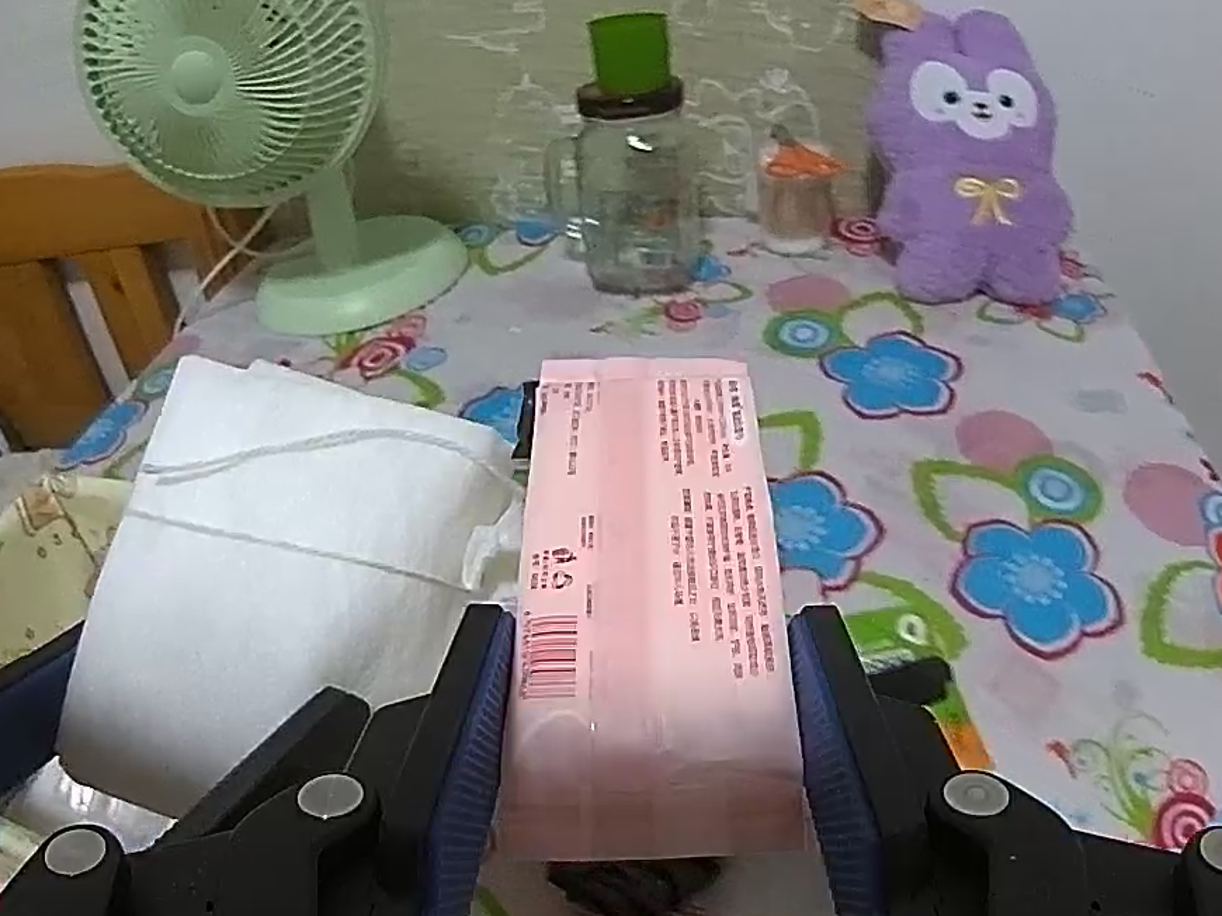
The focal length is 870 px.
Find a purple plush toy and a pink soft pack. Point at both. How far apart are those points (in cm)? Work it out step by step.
Purple plush toy: pixel (964, 111), depth ≈ 53.1 cm
Pink soft pack: pixel (652, 708), depth ≈ 10.8 cm
Offset in the image plane ≈ 32.1 cm
Depth offset = 53.1 - 10.8 = 42.3 cm
Straight-line distance = sqrt(offset in the image plane^2 + depth offset^2) = sqrt(32.1^2 + 42.3^2) = 53.1 cm
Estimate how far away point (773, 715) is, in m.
0.108
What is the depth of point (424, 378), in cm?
53.1
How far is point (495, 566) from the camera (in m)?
0.155
